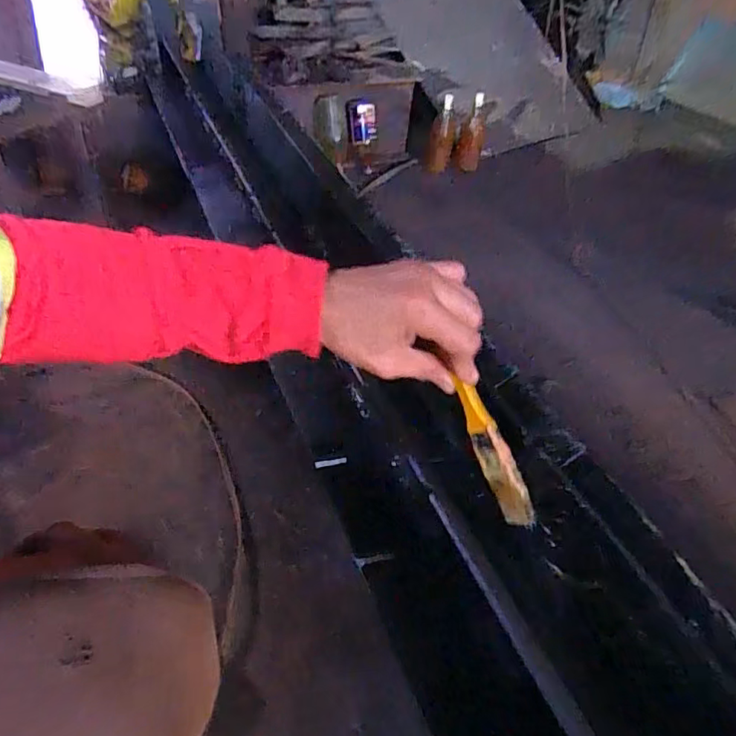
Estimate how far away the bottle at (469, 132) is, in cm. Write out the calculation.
Opposite edges: (481, 92), (462, 172)
True size ≈ 21.8 cm
Size in pixels = √((481 − 462)² + (172 − 92)²) = 82 px
Focal length ≈ 540 px
Distance from the camera = focal length × true size ÷ size in pixels = 540 × 21.8 ÷ 82 = 143.6 cm
